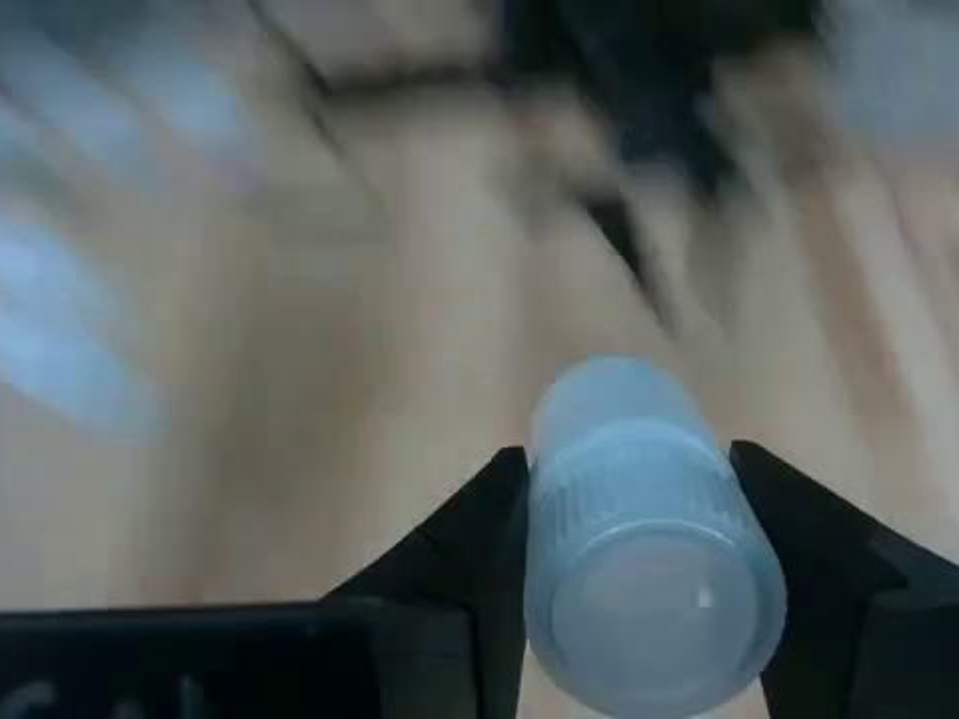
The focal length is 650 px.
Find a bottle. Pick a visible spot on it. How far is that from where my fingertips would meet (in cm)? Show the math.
Where the fingertips would meet: pixel (621, 480), depth ≈ 11.0 cm
Bottle: pixel (650, 522), depth ≈ 7.5 cm
Forward = object depth - fingertip depth = 7.5 - 11.0 = -3.5 cm
Right of the fingertips ≈ 0.0 cm
Down from the fingertips ≈ -0.1 cm
Straight-line distance = √(forward² + right² + down²) = √((-3.5)² + 0.0² + (-0.1)²) = 3.5 cm
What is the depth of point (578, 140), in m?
0.554
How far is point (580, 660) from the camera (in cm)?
7.8
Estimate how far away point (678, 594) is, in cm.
7.7
